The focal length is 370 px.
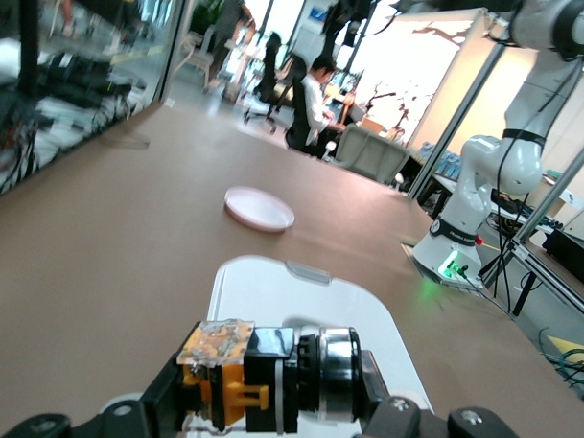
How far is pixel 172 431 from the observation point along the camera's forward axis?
129 mm

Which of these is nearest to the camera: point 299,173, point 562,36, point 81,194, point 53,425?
point 53,425

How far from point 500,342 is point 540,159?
45.5 cm

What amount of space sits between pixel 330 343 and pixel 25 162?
32.77 inches

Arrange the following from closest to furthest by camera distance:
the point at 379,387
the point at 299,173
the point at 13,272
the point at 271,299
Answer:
1. the point at 379,387
2. the point at 271,299
3. the point at 13,272
4. the point at 299,173

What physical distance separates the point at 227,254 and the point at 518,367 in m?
0.688

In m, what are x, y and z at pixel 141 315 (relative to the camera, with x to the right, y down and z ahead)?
(-0.213, 0.138, 0.525)

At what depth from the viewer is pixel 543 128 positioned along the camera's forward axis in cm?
87.5

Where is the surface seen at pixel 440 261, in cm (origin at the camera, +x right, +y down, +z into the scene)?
(42.1, 12.0, 104.2)

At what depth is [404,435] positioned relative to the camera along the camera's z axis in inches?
3.69

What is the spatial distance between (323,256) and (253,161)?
552 millimetres

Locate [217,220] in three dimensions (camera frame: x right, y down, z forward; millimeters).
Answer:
(-170, 5, 849)

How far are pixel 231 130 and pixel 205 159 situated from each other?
44.4cm

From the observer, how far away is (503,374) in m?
0.762

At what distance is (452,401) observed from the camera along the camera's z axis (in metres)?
0.626

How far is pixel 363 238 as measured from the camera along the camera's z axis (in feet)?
3.635

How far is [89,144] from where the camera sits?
0.929 metres

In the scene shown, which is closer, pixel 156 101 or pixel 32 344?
pixel 32 344

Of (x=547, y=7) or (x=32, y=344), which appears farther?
(x=547, y=7)

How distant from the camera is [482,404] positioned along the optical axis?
648 millimetres

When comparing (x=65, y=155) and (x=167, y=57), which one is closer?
(x=65, y=155)

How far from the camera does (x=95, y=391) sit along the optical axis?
0.406 meters

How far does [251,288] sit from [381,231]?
86.0 centimetres
